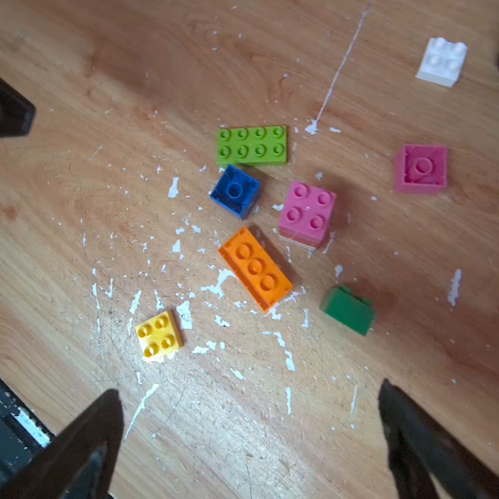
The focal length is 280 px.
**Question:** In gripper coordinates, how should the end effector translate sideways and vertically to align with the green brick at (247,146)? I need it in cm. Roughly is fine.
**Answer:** 1 cm left, 5 cm up

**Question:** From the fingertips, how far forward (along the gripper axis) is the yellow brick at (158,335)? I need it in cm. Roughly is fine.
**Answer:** approximately 12 cm

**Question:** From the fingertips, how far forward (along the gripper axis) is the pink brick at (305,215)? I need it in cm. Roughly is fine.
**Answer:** approximately 12 cm

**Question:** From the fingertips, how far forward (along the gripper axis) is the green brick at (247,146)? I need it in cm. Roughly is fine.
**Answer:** approximately 20 cm

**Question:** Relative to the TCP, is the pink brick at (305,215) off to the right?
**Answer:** yep

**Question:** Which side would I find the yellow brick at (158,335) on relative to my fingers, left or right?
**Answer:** left

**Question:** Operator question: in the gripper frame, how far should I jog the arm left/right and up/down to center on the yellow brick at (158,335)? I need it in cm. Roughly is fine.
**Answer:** 8 cm left, 8 cm down

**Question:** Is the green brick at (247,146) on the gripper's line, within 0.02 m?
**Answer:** nope

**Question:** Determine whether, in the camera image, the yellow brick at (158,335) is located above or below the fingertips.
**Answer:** above

